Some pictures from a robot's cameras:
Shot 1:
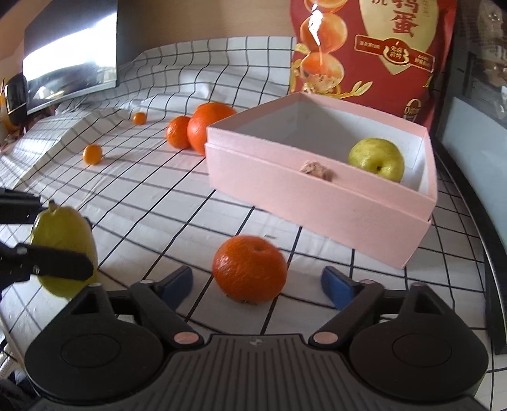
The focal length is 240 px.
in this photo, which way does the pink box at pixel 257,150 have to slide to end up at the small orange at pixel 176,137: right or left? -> Left.
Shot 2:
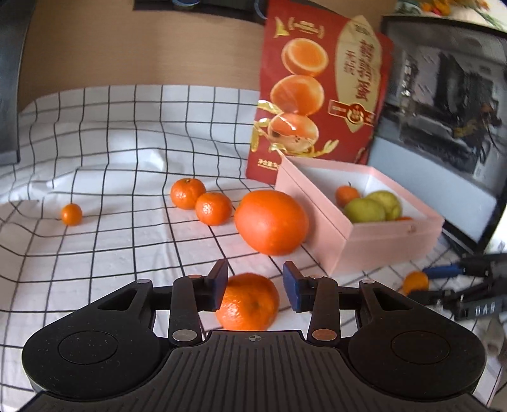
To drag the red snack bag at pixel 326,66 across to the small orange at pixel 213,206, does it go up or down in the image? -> Down.
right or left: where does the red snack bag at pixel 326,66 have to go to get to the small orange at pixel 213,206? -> Left.
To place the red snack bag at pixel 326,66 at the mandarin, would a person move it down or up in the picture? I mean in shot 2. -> Down.
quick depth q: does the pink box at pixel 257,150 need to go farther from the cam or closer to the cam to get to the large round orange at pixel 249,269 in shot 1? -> Closer.
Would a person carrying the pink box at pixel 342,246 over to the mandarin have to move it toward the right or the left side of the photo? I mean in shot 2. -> Left.
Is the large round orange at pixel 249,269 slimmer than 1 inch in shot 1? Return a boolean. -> False
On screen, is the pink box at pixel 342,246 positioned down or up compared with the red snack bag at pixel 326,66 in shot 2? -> Down.
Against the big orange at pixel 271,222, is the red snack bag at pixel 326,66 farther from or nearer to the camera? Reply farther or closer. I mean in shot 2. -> Farther.
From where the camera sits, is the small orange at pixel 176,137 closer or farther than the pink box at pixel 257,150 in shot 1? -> Farther.
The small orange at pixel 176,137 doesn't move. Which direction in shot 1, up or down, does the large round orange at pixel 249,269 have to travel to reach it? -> Up.
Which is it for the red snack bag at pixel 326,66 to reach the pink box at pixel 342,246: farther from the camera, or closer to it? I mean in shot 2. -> Closer.
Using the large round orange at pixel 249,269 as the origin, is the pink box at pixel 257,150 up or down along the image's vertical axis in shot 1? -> Up.
